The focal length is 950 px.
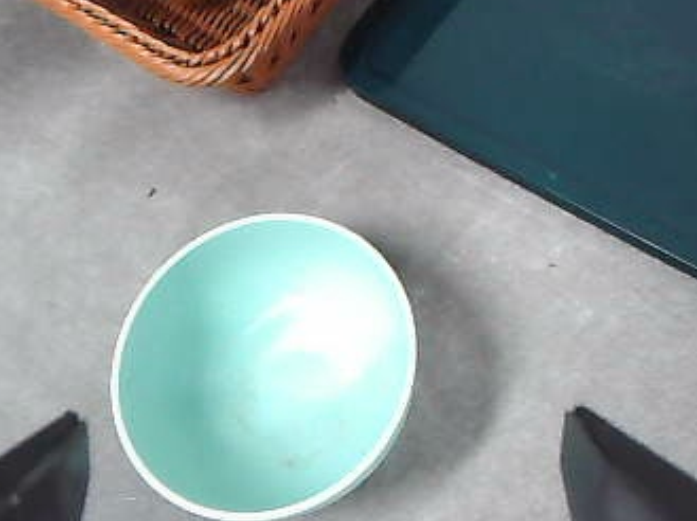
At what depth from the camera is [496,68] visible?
1.464ft

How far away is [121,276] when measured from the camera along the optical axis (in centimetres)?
45.6

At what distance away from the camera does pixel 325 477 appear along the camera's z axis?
36.8 centimetres

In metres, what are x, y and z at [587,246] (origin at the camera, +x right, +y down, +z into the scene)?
(0.101, -0.006, 0.406)

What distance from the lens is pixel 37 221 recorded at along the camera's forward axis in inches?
18.91

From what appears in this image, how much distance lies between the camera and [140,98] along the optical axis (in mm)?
497

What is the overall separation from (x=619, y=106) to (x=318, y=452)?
0.652 ft

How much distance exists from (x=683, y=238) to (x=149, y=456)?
0.744 ft

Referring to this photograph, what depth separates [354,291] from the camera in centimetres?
39.4

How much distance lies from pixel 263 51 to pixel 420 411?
17.0 cm

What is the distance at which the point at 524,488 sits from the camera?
1.224 ft

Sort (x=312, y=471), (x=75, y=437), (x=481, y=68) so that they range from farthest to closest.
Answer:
(x=481, y=68) > (x=312, y=471) > (x=75, y=437)

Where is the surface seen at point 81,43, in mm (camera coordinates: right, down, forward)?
(-149, -121, 523)

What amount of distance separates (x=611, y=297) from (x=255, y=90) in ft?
0.651

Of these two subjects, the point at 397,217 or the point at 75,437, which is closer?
the point at 75,437

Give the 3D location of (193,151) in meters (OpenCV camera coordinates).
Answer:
(-0.078, -0.055, 0.475)

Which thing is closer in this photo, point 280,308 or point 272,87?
point 280,308

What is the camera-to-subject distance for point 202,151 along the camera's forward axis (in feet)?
1.555

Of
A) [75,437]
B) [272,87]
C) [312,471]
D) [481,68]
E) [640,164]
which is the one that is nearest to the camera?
[75,437]

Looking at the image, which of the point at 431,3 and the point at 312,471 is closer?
the point at 312,471

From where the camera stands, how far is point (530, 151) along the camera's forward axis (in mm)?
424

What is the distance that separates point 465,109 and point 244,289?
13.3 centimetres

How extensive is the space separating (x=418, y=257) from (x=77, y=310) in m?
0.165
